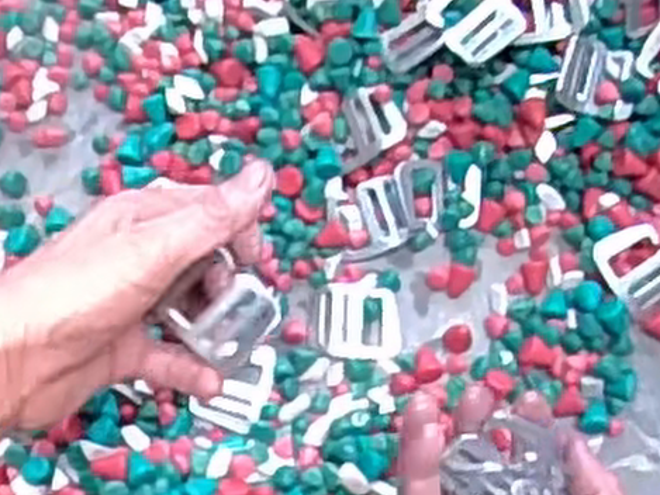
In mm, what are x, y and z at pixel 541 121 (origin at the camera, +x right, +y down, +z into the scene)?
(106, -63, 569)

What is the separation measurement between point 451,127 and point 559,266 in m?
0.09

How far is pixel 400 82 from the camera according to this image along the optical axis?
571 millimetres

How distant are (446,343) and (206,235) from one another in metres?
0.21

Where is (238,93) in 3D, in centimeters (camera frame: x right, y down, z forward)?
(-4.8, -8.0, 58.9)

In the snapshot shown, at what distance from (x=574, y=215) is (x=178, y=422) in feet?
0.74

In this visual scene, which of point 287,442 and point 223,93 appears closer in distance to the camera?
point 287,442

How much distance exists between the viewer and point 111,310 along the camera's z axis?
36.8cm

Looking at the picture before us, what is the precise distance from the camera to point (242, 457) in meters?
0.52

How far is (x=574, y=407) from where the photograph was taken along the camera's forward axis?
546 mm

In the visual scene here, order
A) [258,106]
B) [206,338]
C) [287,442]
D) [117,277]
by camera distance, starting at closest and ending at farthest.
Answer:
[117,277]
[206,338]
[287,442]
[258,106]

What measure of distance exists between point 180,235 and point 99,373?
72 mm

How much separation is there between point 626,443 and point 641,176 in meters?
0.13

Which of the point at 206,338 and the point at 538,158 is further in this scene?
the point at 538,158

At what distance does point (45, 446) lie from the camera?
0.53m

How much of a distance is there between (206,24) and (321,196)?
11.1 centimetres

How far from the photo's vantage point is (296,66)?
58.2cm

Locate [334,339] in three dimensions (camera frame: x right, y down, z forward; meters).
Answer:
(0.002, 0.046, 0.554)

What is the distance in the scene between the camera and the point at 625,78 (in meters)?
0.56

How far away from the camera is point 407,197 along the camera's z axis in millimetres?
567

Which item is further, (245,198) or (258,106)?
(258,106)

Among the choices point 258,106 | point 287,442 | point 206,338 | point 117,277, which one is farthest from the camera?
point 258,106

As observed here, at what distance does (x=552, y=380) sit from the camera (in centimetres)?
54.9
